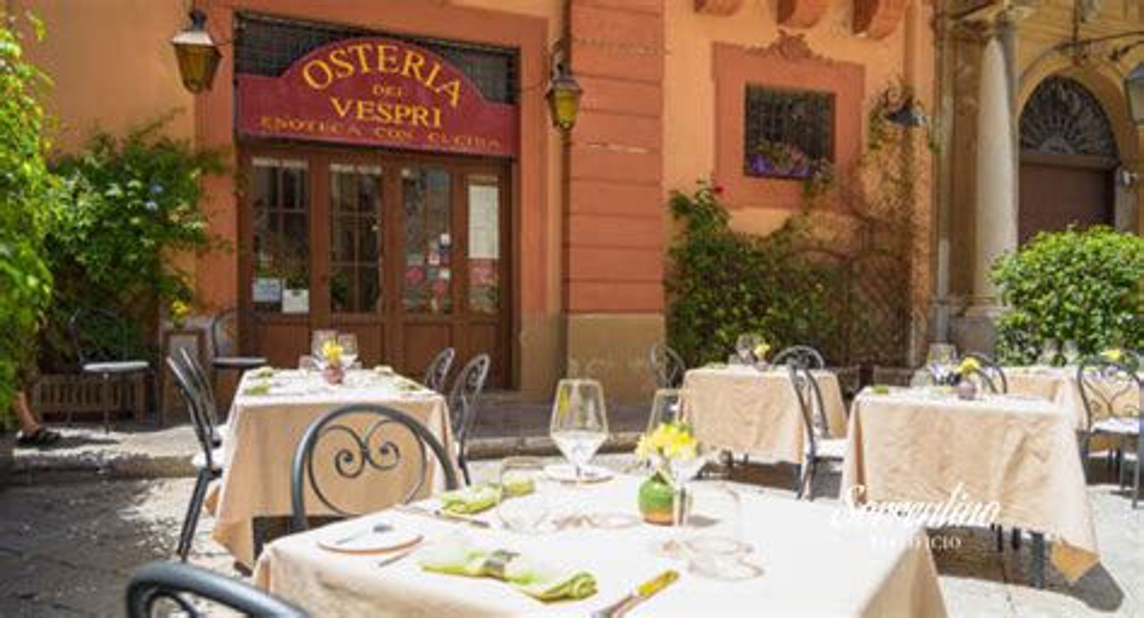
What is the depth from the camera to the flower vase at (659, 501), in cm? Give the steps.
Opposite edges: (656, 471), (656, 524)
Actual size across the view ~ 10.3 cm
Size in pixels = 524 - 471 = 53 px
Focal length ~ 900 px
Distance = focal length * actual size / size in pixels = 900 * 10.3 / 53 = 174.9 cm
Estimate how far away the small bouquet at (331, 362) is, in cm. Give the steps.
Opposite edges: (332, 340), (334, 384)
Actual size across the view ~ 22.3 cm
Size in pixels = sqrt((334 - 332)**2 + (384 - 340)**2) = 44 px
Distance = focal length * actual size / size in pixels = 900 * 22.3 / 44 = 456.1 cm
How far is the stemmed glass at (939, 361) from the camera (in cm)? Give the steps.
Opposite edges: (941, 342), (941, 385)
Actual size across the view ~ 22.3 cm
Size in pixels = 385 - 342 = 43 px
Distance = focal length * actual size / size in pixels = 900 * 22.3 / 43 = 466.7 cm
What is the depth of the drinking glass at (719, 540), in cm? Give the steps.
Opposite edges: (723, 484), (723, 581)
Actual size across the view ~ 16.3 cm
Size in pixels = 581 - 484 = 97 px
Distance = focal length * actual size / size in pixels = 900 * 16.3 / 97 = 151.2 cm
